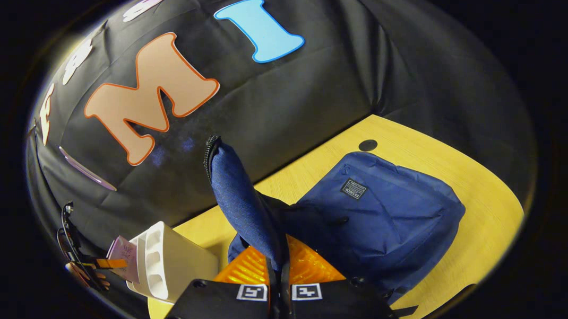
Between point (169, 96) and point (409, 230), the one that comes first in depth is point (409, 230).
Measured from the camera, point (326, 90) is 405 millimetres away.
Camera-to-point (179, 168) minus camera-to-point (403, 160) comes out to 140 millimetres.
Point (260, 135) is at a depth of 427 millimetres.
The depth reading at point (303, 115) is 428 millimetres.
